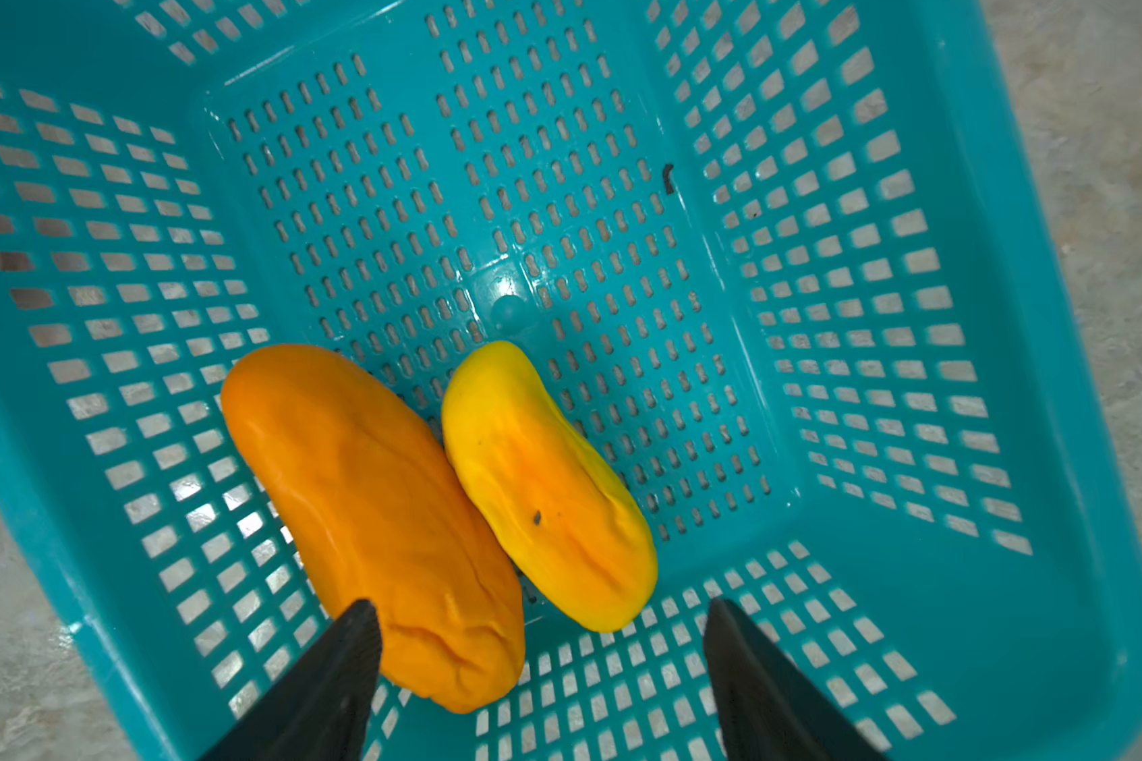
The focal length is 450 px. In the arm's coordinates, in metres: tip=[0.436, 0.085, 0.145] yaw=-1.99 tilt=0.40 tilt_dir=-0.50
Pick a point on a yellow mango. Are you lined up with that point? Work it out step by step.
Yellow mango: pixel (545, 493)
Spot straight below the gripper: (545, 489)
Offset right in the image ≈ 0.000 m
Offset up in the image ≈ -0.001 m
Image right, in the arm's axes = (cos(yaw), sin(yaw)) = (cos(-1.99), sin(-1.99)) = (-0.407, -0.913)
Image up, in the arm's axes = (-sin(yaw), cos(yaw)) = (0.913, -0.407)
Move = offset right · image right + offset up · image up = 0.000 · (-0.407, -0.913) + (-0.001) · (0.913, -0.407) = (-0.001, 0.000) m
Target = tip + move = (0.436, 0.085) + (-0.001, 0.000) = (0.435, 0.085) m
Length of the move = √((-0.001)² + 0.000²) = 0.001 m
Lined up (within 0.02 m)? 0.001 < 0.02, so yes
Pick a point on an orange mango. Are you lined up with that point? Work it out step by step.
Orange mango: pixel (380, 520)
Spot straight below the gripper: (545, 489)
Offset right in the image ≈ -0.057 m
Offset up in the image ≈ -0.004 m
Image right, in the arm's axes = (cos(yaw), sin(yaw)) = (cos(-1.99), sin(-1.99)) = (-0.407, -0.913)
Image up, in the arm's axes = (-sin(yaw), cos(yaw)) = (0.913, -0.407)
Move = offset right · image right + offset up · image up = -0.057 · (-0.407, -0.913) + (-0.004) · (0.913, -0.407) = (0.020, 0.054) m
Target = tip + move = (0.436, 0.085) + (0.020, 0.054) = (0.456, 0.139) m
Length of the move = √(0.020² + 0.054²) = 0.058 m
Lined up (within 0.02 m)? 0.058 ≥ 0.02, so no
